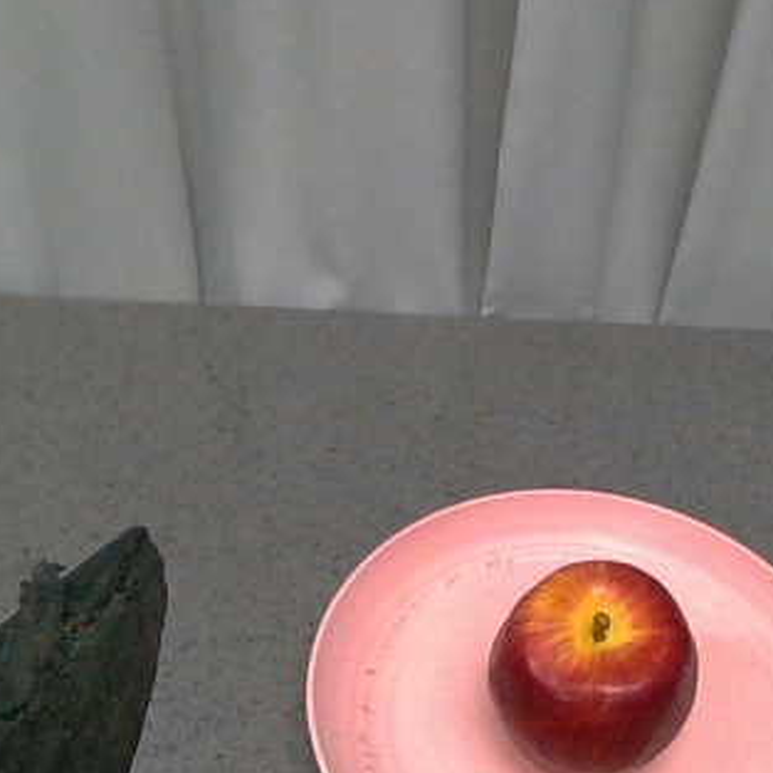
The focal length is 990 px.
With the gripper opened to 4 cm, will the apple fit between the fingers? Answer in JSON.
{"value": false}
